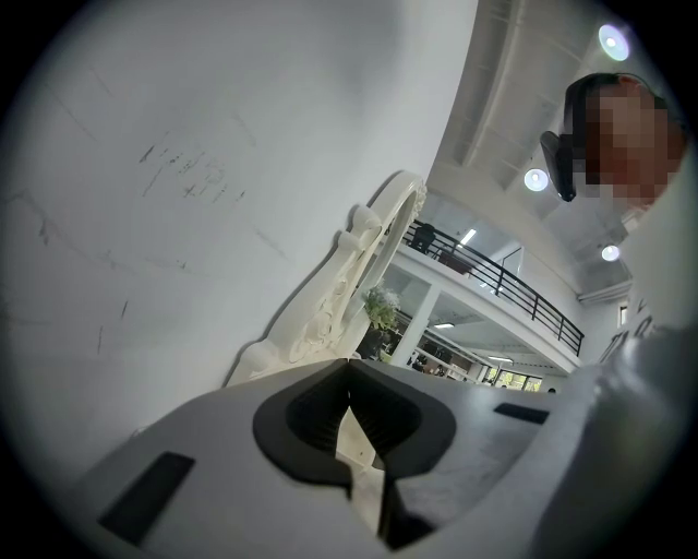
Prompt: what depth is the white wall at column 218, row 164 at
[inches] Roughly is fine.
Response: 3 inches from the camera.

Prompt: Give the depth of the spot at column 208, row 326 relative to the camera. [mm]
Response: 129 millimetres from the camera.

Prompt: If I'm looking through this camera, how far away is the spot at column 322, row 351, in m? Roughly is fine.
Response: Estimated at 0.51 metres.

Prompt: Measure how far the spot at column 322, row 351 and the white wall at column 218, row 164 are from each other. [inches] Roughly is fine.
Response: Around 21 inches.

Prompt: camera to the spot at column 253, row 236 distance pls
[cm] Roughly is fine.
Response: About 14 centimetres.

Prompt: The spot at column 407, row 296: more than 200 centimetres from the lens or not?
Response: yes

